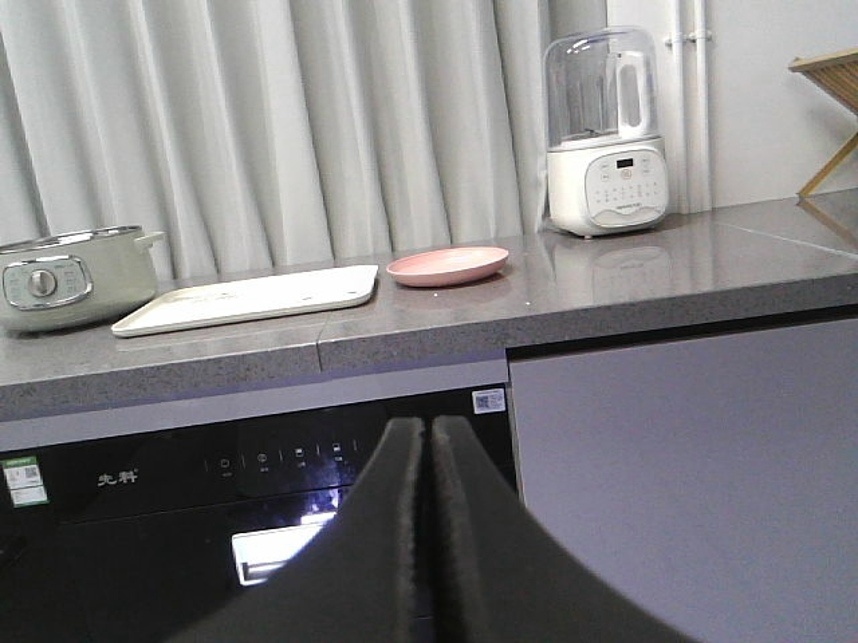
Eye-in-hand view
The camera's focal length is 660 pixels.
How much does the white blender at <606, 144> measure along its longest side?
36.6 cm
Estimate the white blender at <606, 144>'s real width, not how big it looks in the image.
20.9 cm
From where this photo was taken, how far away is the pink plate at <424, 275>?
98.5 cm
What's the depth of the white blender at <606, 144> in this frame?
120.2 cm
